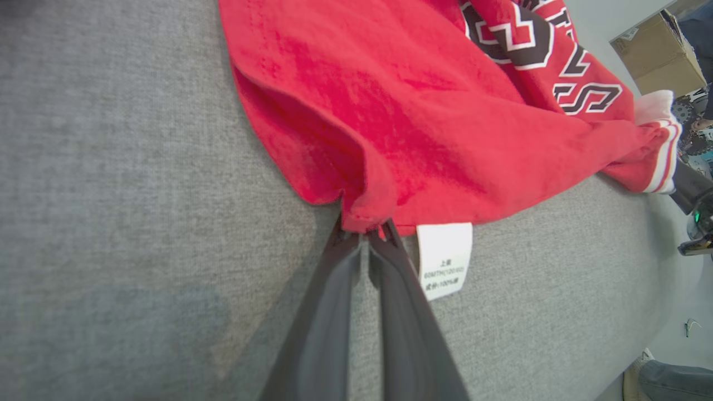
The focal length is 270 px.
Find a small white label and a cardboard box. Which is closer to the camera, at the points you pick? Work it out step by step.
Small white label: pixel (444, 238), depth: about 11.5 cm
Cardboard box: pixel (647, 49), depth: about 81.0 cm
Compare the depths: 11.5 < 81.0
Answer: small white label
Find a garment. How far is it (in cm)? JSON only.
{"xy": [436, 110], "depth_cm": 11.7}
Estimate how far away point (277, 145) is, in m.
0.096
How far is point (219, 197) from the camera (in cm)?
8.2
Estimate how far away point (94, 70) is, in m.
0.074
